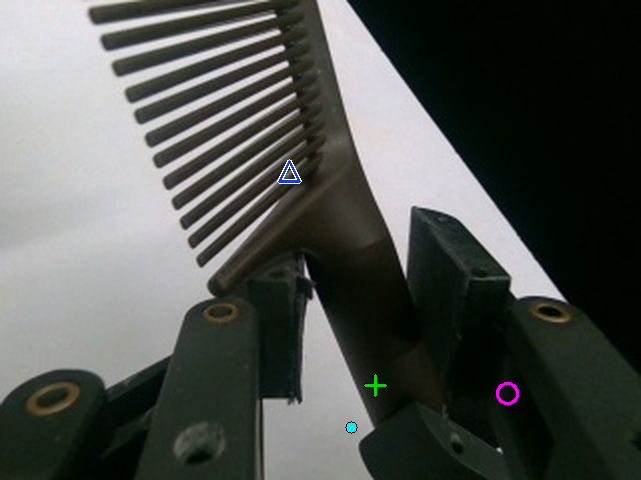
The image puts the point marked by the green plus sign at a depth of 4.1 in.
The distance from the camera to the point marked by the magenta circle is 3.0 in.
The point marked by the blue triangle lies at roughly 3.9 in from the camera.
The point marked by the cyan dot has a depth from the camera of 8.8 in.
